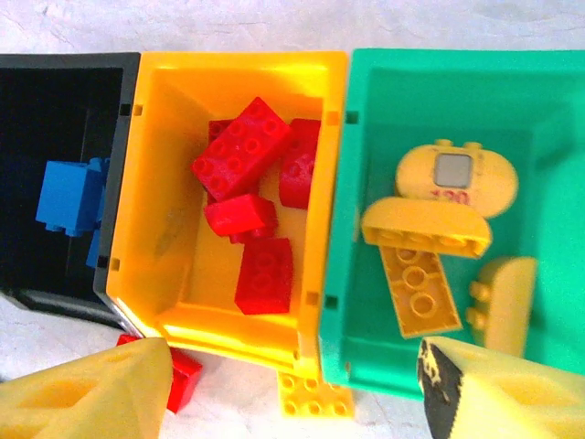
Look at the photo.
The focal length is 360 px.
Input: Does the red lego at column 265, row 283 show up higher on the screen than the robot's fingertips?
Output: yes
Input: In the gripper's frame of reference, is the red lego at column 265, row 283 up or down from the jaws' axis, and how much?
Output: 6.5 cm down
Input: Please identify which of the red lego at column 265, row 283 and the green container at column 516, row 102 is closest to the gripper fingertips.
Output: the red lego
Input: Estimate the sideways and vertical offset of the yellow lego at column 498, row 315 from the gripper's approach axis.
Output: 11.1 cm to the right, 5.8 cm down
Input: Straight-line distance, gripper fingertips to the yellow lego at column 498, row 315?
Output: 15.0 cm
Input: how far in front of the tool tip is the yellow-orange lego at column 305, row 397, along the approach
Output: 8.8 cm
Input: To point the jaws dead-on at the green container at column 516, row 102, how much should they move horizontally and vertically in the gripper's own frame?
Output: 11.4 cm to the right, 4.6 cm up
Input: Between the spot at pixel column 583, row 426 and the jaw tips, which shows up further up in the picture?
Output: the jaw tips
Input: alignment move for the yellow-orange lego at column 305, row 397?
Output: 0.9 cm to the right, 13.0 cm down
